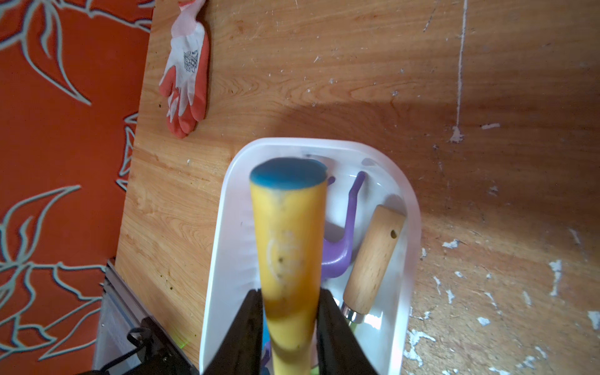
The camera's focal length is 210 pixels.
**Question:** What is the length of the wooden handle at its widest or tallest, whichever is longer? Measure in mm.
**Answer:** 79

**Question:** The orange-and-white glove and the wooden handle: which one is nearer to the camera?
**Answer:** wooden handle

